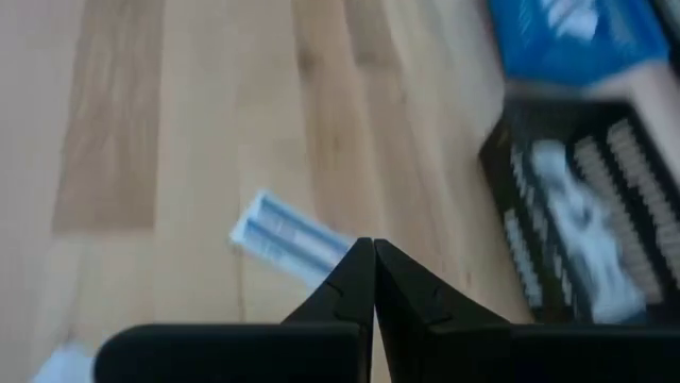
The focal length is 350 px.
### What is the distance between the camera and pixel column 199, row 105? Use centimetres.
20.8

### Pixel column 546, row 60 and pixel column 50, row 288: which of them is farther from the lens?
pixel column 546, row 60

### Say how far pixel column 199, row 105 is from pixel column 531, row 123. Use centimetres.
22.0

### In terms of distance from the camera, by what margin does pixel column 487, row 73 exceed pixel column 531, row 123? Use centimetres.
4.6

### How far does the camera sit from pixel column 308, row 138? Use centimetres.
21.9

